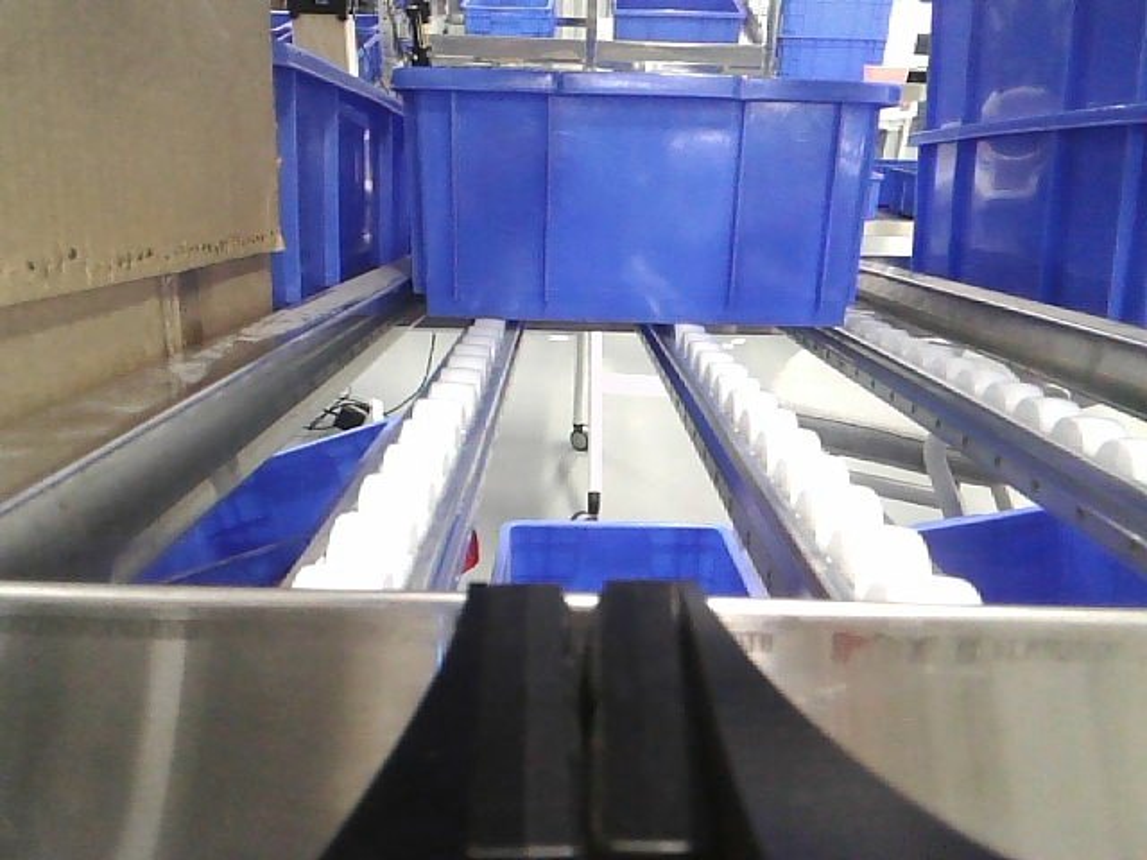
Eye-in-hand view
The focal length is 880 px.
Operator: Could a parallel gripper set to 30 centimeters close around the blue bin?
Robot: Yes.
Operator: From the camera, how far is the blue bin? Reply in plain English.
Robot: The blue bin sits 64.8 centimeters from the camera.
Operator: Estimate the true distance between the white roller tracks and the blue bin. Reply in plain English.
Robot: A string stretched from the white roller tracks to the blue bin would measure 37.9 centimeters.
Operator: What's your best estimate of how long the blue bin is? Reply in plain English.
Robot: The maximum extent of the blue bin is roughly 33.9 centimeters.
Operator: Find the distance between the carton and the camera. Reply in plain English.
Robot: Relative to the camera, the carton sits at a depth of 36.1 centimeters.
